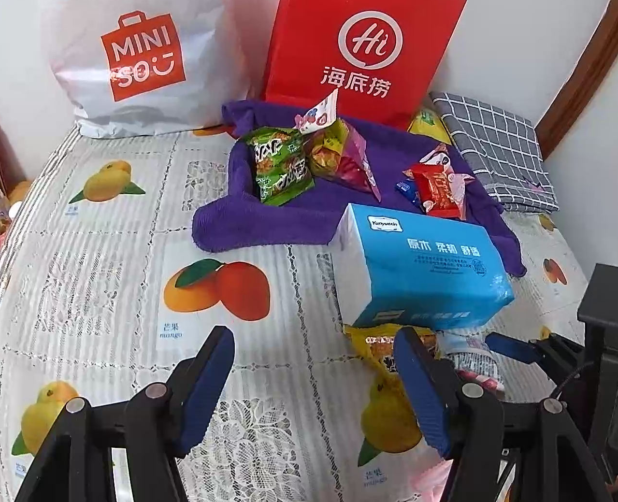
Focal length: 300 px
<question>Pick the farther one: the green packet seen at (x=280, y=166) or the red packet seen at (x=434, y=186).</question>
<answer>The red packet.</answer>
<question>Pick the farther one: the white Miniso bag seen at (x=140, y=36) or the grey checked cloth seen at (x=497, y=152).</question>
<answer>The grey checked cloth.</answer>
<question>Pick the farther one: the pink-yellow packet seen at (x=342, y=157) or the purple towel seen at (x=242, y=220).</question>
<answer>The pink-yellow packet.</answer>
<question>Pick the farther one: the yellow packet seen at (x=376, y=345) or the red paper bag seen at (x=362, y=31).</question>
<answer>The red paper bag.</answer>
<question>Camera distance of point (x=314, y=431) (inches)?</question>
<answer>6.7 in.</answer>
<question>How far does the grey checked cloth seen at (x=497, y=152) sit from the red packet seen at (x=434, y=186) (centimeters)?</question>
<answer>29.1 cm.</answer>
